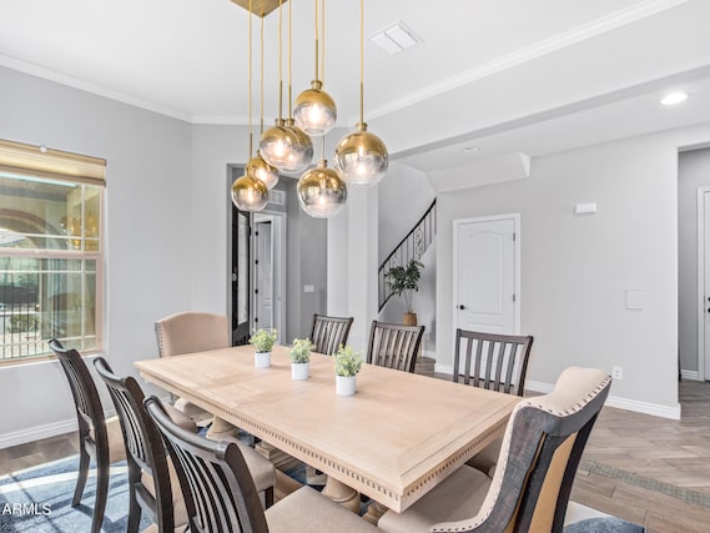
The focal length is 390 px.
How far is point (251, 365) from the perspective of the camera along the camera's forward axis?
235 centimetres

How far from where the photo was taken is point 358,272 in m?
4.09

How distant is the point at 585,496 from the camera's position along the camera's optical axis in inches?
89.1

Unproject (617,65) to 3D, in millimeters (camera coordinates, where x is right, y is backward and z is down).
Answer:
(1680, -2473, -1287)

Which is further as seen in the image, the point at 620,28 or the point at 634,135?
the point at 634,135

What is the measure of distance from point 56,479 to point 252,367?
1.46 metres

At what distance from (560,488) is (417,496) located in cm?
51

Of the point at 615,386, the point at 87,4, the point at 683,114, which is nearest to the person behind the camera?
the point at 87,4

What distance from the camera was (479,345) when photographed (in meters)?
2.25

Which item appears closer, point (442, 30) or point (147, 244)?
point (442, 30)

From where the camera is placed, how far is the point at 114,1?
7.53 ft

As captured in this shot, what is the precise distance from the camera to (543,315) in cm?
426

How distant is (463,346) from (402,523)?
13.3 ft

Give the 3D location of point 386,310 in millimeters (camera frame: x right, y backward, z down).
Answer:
(545, -6767, 758)

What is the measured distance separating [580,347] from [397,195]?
4397 mm

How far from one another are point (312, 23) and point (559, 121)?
215 cm

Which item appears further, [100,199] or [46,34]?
[100,199]

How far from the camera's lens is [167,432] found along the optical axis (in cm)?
99

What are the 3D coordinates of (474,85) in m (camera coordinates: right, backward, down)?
(0.94, -3.06, -1.42)

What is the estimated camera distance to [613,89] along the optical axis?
255cm

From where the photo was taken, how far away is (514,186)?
447cm

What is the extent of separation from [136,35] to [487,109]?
2.56 metres

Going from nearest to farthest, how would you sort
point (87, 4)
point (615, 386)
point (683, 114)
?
point (87, 4), point (683, 114), point (615, 386)
